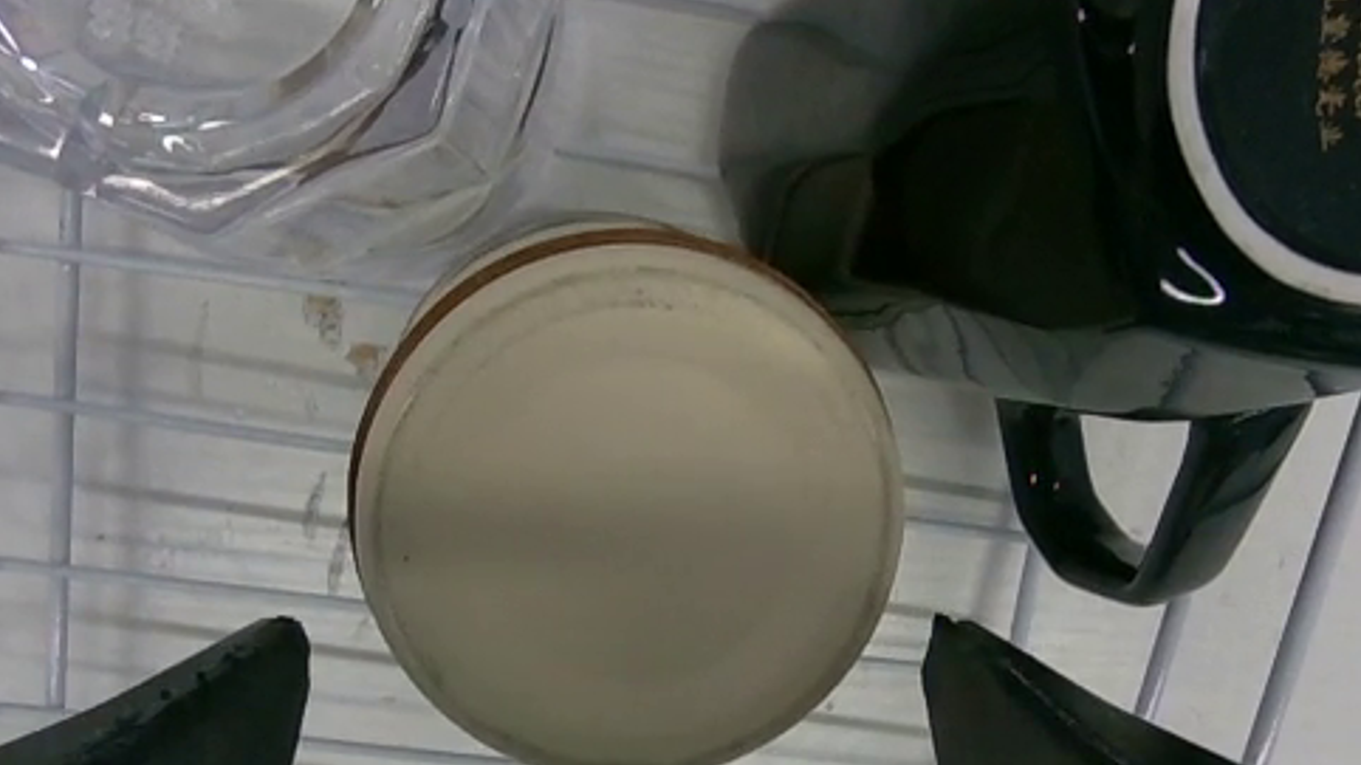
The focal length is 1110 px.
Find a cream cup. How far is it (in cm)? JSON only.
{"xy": [628, 501], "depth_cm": 12.5}
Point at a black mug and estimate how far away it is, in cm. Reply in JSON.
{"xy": [1159, 83], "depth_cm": 9.5}
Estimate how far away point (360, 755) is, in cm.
24.3
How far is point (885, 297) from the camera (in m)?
0.150
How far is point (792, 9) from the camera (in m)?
0.167
